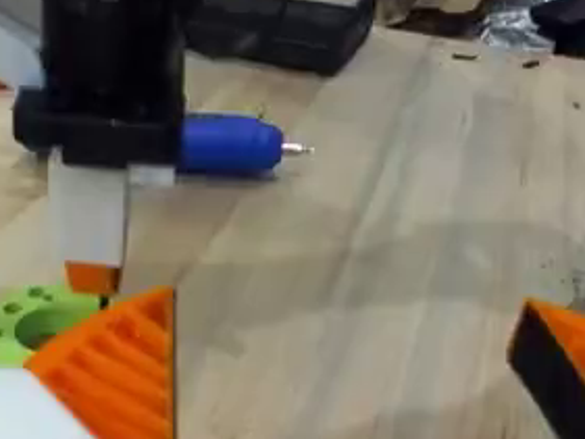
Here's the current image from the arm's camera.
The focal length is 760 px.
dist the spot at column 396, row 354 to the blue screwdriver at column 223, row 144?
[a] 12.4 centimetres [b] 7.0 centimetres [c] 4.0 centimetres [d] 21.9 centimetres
[d]
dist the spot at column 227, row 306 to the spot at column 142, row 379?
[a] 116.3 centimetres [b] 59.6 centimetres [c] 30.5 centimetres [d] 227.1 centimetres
[c]
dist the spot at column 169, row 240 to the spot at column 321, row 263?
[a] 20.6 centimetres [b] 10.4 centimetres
[b]
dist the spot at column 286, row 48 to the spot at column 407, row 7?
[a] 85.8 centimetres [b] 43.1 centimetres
[a]
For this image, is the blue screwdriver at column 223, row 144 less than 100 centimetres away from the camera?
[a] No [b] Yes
[b]
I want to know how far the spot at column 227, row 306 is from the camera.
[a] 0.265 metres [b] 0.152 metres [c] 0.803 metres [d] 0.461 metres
[d]
